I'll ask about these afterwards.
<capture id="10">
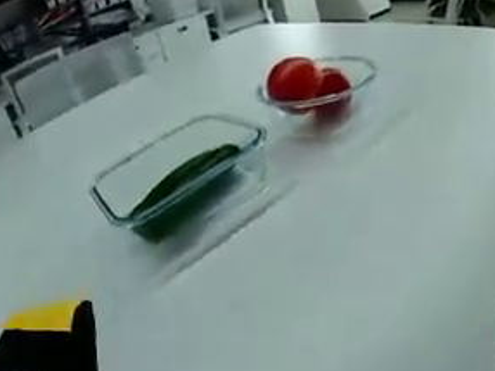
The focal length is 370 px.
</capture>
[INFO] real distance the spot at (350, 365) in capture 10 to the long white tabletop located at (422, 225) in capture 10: 0.144 m
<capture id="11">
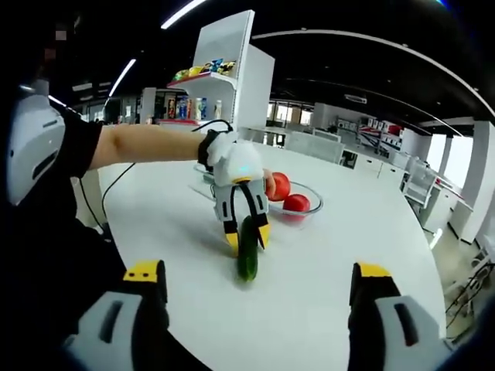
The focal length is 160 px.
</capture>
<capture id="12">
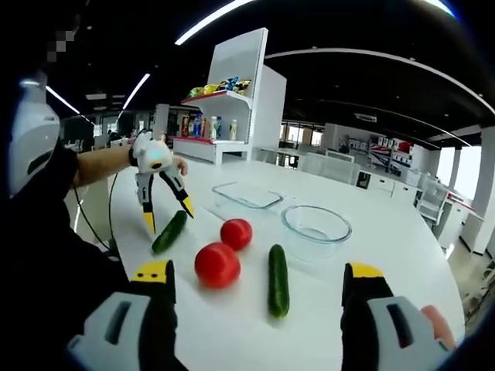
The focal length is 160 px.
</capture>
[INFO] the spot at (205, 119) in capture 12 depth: 1.241 m
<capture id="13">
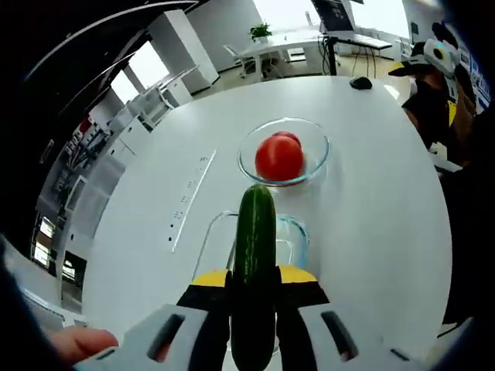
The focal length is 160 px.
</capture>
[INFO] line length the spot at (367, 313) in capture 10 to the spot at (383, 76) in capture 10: 0.454 m
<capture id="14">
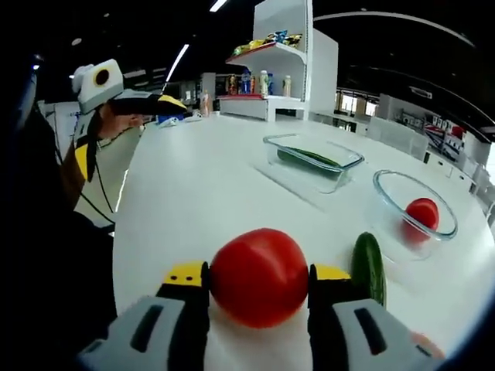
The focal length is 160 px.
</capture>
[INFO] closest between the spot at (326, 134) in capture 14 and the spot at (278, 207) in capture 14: the spot at (278, 207) in capture 14
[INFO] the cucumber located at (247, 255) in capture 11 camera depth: 0.254 m
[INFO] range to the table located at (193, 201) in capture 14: 0.240 m
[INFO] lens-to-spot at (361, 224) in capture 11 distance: 0.407 m
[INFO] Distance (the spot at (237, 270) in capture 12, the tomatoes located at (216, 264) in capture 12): 0.034 m
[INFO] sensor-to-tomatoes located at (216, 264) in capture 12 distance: 0.211 m
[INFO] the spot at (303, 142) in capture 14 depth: 0.400 m
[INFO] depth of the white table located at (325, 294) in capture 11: 0.211 m
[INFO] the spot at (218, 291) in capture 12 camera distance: 0.215 m
